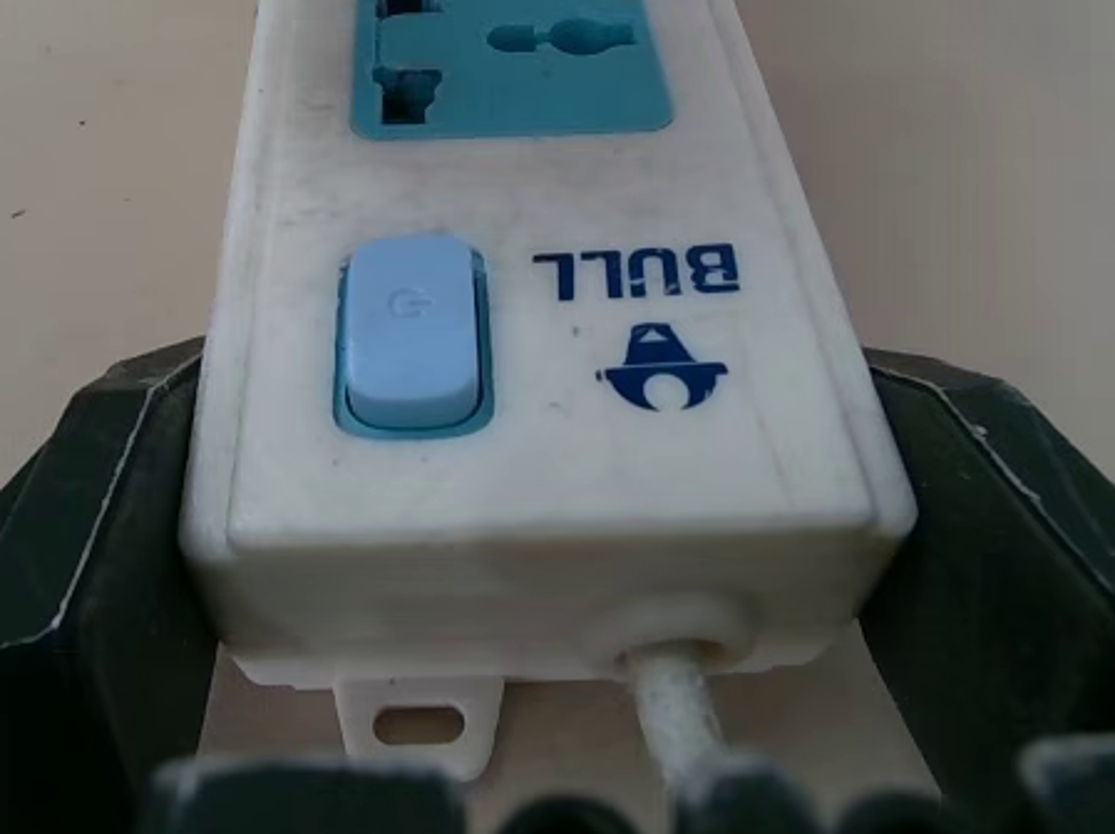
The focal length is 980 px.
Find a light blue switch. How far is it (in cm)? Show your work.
Pixel: (408, 351)
Edge pixels: (343, 332), (478, 332)
Apparent span = 478 - 343 = 135 px
Real span ~ 1.0 cm
Distance from the camera = focal length * real span / apparent span = 980 * 1.0 / 135 = 7.3 cm
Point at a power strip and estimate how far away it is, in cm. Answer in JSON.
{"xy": [540, 420], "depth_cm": 7.3}
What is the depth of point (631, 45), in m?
0.101
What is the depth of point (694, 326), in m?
0.078
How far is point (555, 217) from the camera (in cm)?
8.6
